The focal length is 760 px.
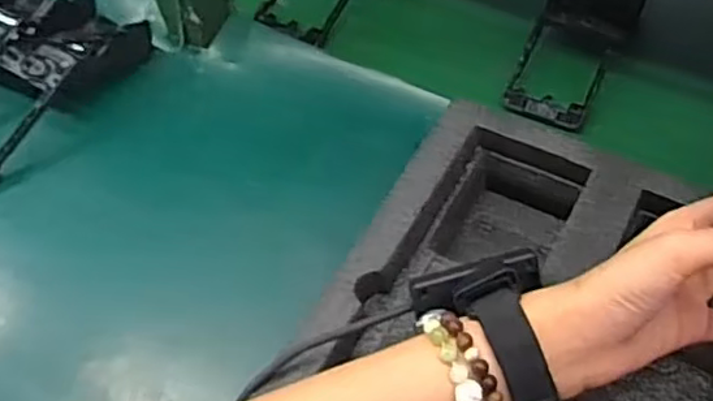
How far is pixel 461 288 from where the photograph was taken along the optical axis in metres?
0.383

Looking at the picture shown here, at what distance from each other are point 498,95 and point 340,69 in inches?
5.39

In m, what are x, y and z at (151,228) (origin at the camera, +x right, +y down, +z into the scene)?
(-0.142, 0.020, 0.596)

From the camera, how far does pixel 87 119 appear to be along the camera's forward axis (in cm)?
65.5

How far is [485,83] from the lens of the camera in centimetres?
63.6

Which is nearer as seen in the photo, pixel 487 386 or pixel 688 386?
pixel 487 386

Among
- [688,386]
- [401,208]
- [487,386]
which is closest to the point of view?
[487,386]

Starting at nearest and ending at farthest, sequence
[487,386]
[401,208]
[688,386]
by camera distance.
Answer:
1. [487,386]
2. [688,386]
3. [401,208]

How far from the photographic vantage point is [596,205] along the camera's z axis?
44.4 centimetres

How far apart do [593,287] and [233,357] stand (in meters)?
0.269

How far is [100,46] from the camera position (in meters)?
0.651

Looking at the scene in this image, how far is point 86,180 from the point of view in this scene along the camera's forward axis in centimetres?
62.6

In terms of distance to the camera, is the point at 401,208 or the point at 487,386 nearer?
the point at 487,386

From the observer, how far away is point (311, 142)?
61.8cm

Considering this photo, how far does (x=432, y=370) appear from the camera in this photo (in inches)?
13.82

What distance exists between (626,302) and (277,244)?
0.297 meters

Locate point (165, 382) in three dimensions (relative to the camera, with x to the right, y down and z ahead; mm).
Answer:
(-116, 115, 526)

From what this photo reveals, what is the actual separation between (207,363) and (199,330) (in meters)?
0.027

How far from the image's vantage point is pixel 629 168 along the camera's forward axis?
45.3 cm

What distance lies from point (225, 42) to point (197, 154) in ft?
0.359

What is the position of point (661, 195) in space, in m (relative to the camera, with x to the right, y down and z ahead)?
(0.186, -0.002, 0.435)

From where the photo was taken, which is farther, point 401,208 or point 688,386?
point 401,208

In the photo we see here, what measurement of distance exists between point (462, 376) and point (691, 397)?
14.7 cm
